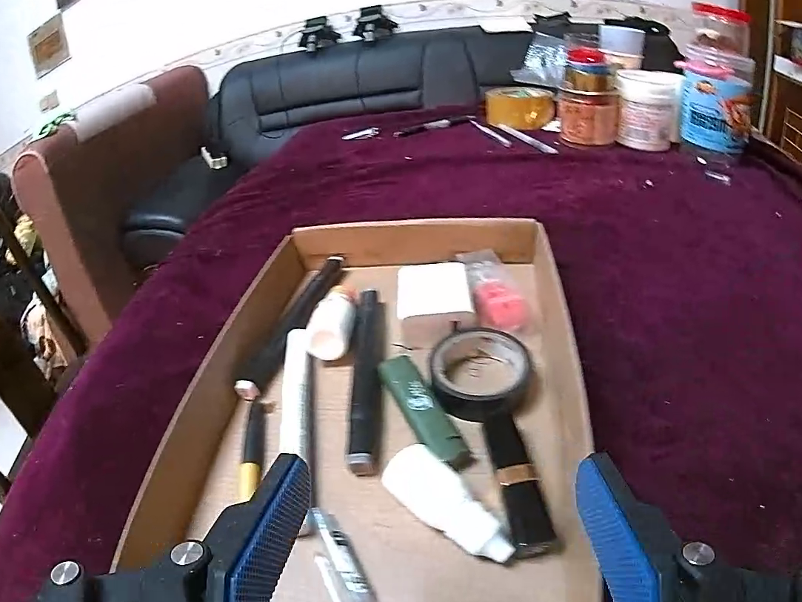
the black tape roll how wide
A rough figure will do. approximately 5 centimeters
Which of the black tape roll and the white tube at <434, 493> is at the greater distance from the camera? the black tape roll
